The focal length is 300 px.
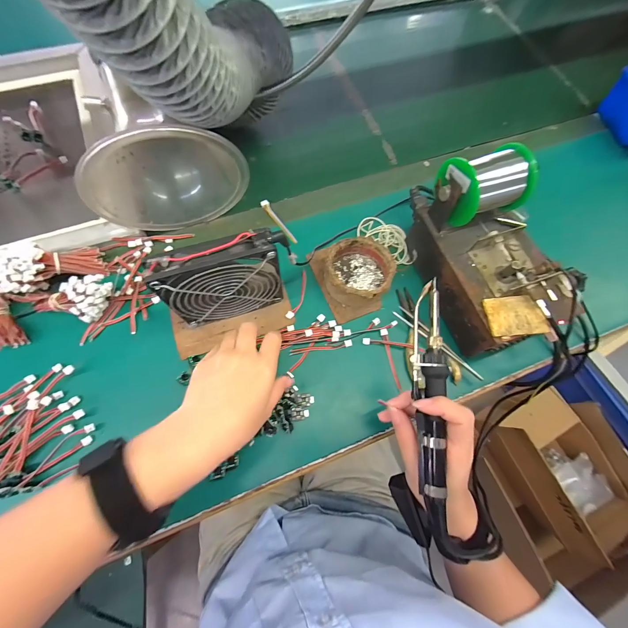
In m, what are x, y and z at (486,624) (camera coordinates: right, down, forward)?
(0.135, 0.243, 0.231)

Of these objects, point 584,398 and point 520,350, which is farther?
point 584,398

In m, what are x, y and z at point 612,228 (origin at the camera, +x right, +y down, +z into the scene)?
(0.510, -0.146, 0.504)

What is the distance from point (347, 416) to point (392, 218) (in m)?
0.30

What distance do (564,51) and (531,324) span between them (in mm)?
1050

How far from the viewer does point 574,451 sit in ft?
2.48

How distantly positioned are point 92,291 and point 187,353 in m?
0.12

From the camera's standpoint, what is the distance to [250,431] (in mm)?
233

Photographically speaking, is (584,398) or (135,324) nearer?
(135,324)

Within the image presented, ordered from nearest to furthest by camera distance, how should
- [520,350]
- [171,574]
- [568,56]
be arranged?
1. [520,350]
2. [171,574]
3. [568,56]

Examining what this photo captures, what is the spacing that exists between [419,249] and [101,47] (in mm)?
353

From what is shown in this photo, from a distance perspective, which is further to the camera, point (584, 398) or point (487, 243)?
point (584, 398)

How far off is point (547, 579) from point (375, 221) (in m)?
0.76

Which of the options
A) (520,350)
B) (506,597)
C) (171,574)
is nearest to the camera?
(506,597)

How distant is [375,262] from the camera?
404mm

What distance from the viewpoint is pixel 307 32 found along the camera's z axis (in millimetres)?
592

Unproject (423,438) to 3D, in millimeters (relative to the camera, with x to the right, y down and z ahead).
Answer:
(93, 106, 251)

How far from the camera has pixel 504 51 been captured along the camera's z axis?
0.62m

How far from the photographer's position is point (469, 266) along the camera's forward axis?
0.33 meters

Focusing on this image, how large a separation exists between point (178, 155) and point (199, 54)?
0.528ft

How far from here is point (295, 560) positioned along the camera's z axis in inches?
12.14

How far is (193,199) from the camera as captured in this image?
15.39 inches

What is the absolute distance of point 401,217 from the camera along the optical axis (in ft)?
1.44
